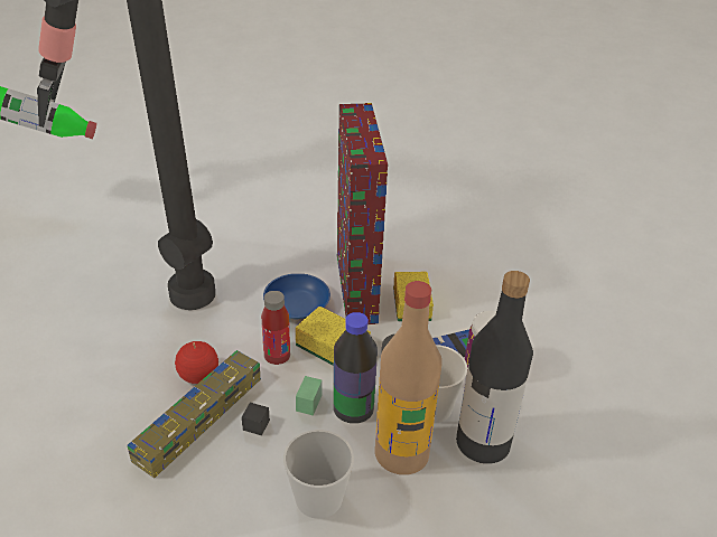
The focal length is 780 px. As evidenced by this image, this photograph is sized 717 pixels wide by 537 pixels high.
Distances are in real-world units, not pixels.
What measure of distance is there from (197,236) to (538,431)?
600 millimetres

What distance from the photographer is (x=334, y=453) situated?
1.016m

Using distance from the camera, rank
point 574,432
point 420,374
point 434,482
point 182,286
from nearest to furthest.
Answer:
point 420,374 < point 434,482 < point 574,432 < point 182,286

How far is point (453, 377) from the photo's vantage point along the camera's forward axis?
1138mm

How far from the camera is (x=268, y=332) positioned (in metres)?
1.171

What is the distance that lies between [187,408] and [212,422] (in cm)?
4.6

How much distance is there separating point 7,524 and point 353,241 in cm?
61.3

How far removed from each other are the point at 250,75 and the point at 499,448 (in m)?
1.292

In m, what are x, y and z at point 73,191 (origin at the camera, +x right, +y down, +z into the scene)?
(-0.588, -0.158, 1.570)

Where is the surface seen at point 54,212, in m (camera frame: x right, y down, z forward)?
(-0.605, -0.113, 1.514)

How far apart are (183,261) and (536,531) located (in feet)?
2.141

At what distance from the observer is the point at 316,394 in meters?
1.127

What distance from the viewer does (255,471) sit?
1.055 metres

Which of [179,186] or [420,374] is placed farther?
[179,186]

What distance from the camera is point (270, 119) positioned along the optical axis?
1827 mm

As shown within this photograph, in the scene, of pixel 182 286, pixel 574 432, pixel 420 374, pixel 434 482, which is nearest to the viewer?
pixel 420 374

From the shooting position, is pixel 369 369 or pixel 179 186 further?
pixel 179 186

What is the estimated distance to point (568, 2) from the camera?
2438mm

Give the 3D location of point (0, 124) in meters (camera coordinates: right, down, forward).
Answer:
(-0.841, -0.339, 1.780)

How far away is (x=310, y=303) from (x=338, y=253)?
0.374ft

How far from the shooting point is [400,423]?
3.261ft

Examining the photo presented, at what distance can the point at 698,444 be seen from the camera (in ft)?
3.674
